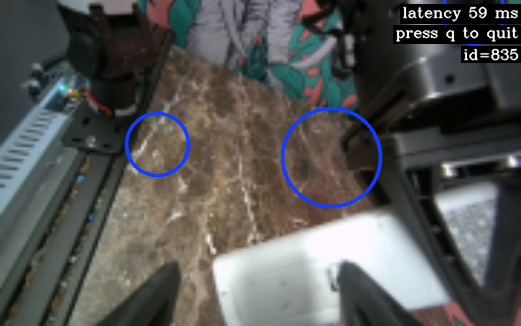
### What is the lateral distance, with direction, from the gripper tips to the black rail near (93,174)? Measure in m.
left by 0.229

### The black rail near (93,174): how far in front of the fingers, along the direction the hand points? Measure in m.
0.166

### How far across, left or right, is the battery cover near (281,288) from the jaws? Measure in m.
right by 0.014

